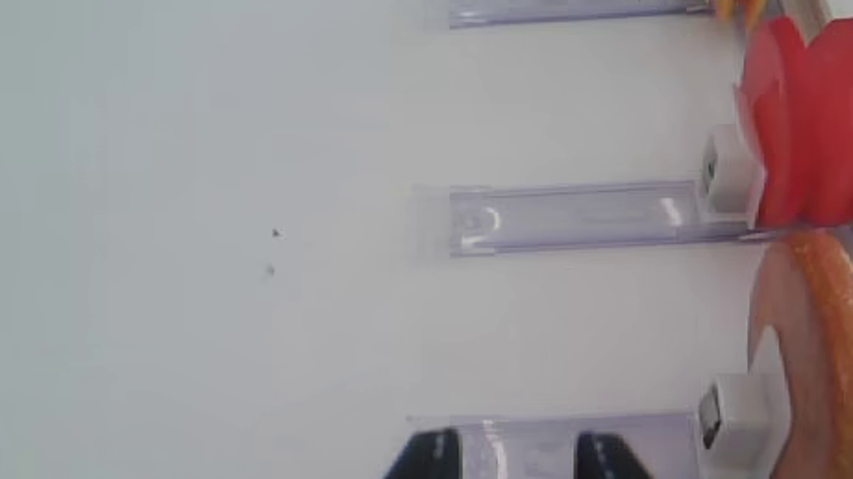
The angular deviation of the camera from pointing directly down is 38 degrees.
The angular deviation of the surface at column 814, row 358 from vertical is 6 degrees.
